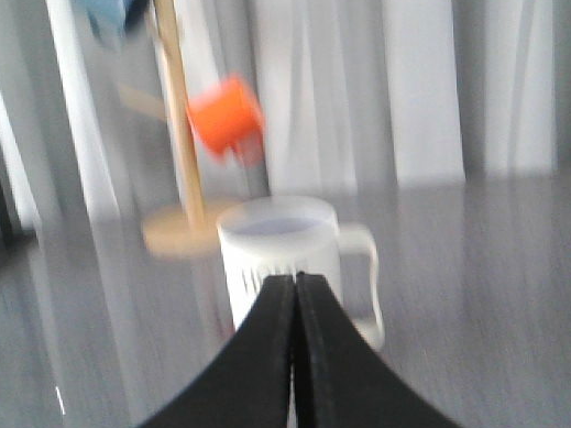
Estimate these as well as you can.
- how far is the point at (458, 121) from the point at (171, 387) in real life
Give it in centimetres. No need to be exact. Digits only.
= 53
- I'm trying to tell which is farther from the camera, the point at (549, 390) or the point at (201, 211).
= point at (201, 211)
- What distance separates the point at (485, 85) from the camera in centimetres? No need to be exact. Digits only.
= 73
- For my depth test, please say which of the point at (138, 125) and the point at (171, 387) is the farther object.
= point at (138, 125)
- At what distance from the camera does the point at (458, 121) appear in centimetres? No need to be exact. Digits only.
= 73
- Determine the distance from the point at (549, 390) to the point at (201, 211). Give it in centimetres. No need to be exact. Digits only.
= 43
